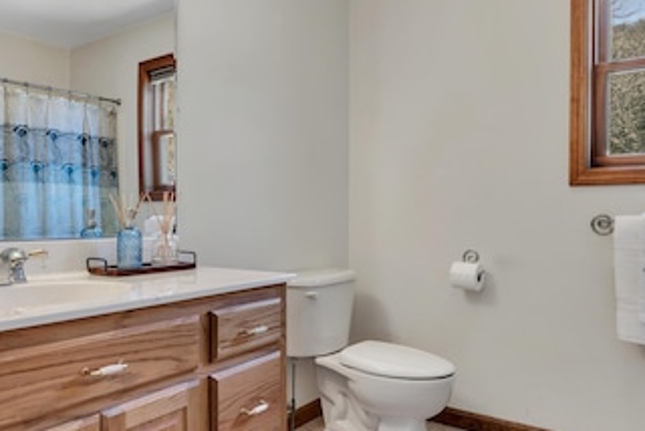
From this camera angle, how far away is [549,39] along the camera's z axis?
2.19m

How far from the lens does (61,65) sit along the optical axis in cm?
153

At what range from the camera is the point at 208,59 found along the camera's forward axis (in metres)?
1.93

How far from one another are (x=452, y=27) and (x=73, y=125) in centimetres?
175

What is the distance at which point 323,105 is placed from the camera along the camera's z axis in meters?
2.56

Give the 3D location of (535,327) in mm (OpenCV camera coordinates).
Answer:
(926, 487, 2240)

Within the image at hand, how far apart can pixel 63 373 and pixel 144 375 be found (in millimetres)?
188

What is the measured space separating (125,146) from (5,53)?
0.42 meters

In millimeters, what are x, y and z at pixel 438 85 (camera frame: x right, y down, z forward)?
(558, -629, 2473)

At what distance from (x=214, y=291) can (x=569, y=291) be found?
62.6 inches

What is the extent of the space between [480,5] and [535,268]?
1.22 meters

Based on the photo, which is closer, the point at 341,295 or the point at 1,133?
the point at 1,133

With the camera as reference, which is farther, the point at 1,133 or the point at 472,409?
the point at 472,409

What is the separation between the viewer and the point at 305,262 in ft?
7.94

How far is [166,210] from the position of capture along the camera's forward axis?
1746mm

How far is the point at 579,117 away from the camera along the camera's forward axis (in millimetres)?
2128

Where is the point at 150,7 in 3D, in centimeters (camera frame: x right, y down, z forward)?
(-59, -71, 172)

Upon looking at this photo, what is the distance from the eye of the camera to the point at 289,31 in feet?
7.68

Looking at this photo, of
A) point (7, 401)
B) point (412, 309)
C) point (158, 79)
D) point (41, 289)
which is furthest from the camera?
point (412, 309)

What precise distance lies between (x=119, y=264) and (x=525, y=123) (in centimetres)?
175

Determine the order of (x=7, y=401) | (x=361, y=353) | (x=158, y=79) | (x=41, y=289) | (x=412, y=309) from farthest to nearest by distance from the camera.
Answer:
(x=412, y=309)
(x=361, y=353)
(x=158, y=79)
(x=41, y=289)
(x=7, y=401)

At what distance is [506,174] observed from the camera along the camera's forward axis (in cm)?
230

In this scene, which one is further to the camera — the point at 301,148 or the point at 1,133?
the point at 301,148
